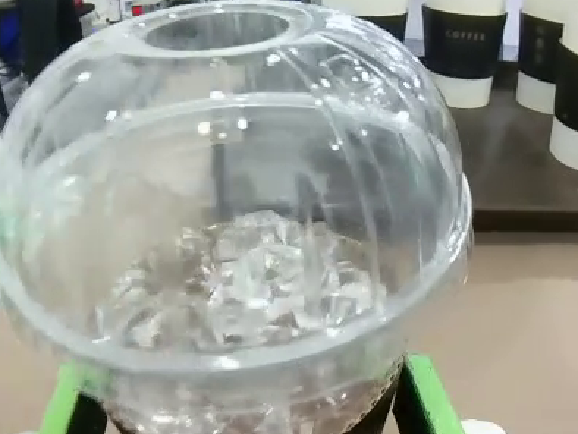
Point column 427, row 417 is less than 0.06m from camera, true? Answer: No.
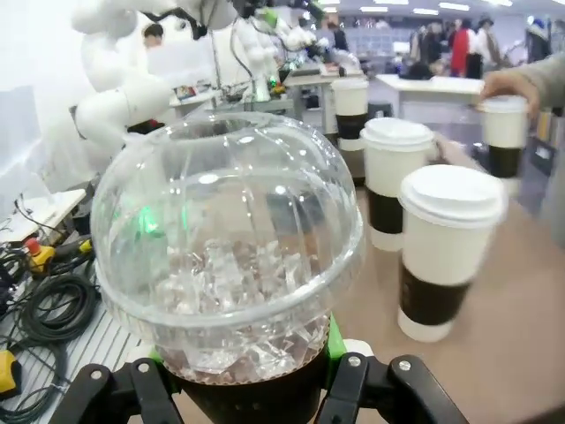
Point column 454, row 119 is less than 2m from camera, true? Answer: No.
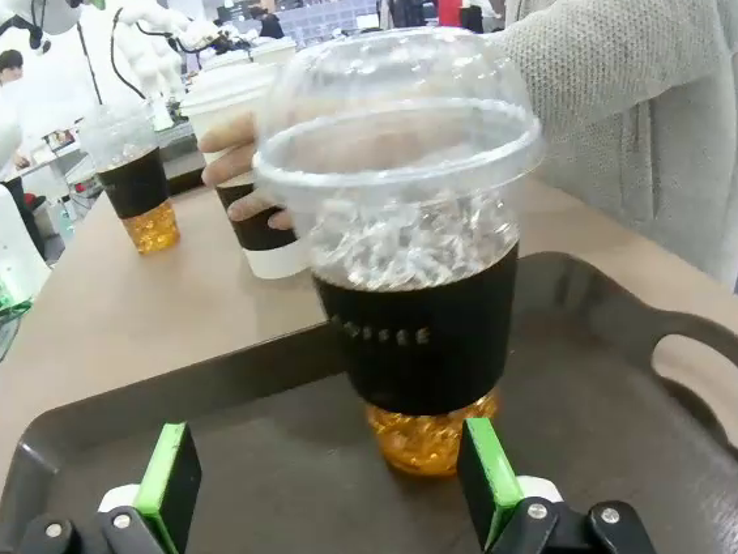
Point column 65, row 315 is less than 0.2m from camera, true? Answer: No.
